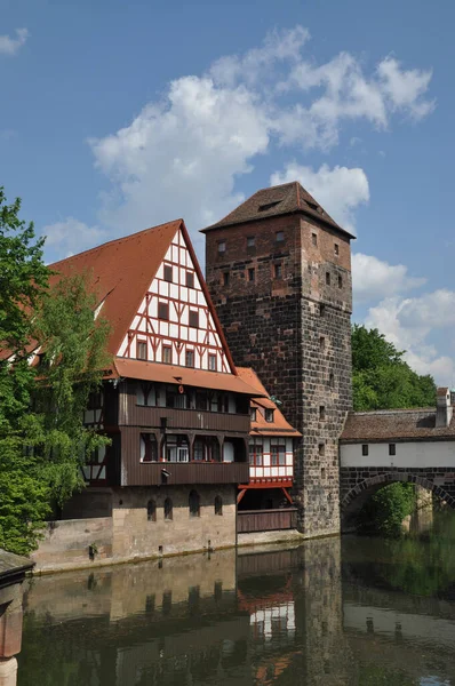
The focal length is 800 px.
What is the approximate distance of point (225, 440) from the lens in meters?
40.8

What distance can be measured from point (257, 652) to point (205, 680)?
2.57 metres

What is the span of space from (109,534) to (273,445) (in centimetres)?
1406

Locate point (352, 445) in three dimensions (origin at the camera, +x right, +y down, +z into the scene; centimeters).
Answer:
(761, 622, 4838)

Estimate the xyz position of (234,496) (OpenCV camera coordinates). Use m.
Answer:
(0.38, 7.91, 40.91)

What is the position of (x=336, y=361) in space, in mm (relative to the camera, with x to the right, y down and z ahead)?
(6829, 1180, 49750)

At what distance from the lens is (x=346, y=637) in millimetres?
20469

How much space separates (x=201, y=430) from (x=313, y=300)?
44.6ft

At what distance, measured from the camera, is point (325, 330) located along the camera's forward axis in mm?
48781

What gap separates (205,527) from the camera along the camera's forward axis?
3847cm

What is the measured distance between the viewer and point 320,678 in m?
16.5

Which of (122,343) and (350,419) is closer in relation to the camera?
(122,343)

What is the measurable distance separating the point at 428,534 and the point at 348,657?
32.2 m

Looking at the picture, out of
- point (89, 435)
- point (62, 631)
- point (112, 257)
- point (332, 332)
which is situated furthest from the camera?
point (332, 332)

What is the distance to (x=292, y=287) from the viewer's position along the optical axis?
1852 inches

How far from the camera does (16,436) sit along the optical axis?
2980cm

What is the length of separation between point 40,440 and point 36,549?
16.1ft

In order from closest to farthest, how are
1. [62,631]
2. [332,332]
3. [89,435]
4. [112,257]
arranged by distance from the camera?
[62,631] → [89,435] → [112,257] → [332,332]

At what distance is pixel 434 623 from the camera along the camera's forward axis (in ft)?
73.9

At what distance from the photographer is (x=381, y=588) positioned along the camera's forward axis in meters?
28.4

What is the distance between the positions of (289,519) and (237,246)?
17042 mm

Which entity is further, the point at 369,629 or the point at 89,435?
the point at 89,435

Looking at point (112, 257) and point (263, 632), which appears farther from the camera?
point (112, 257)
